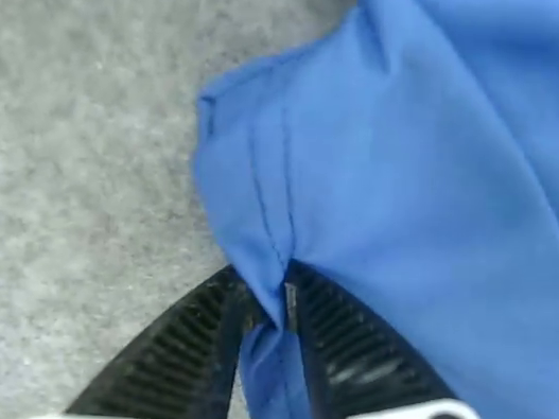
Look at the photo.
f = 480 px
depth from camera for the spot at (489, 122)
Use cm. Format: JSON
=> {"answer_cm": 10.2}
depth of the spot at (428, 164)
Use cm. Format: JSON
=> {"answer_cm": 10.7}
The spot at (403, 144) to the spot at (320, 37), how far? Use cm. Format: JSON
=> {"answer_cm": 2.9}
